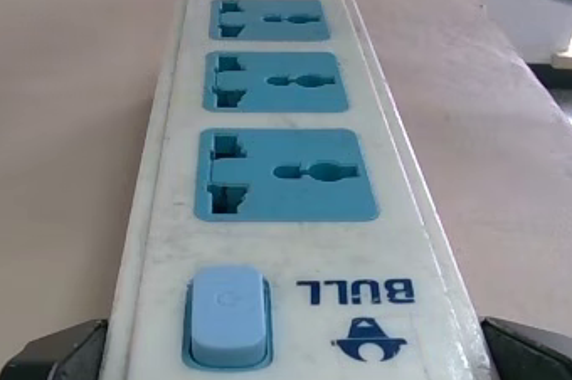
Input: If a gripper carried one of them right in front of its camera, which would leave more of the scene visible, the blue switch or the power strip?
Output: the blue switch
Input: Which of the power strip or the blue switch would throw a shadow covering less area if both stood equally far from a single light?
Output: the blue switch
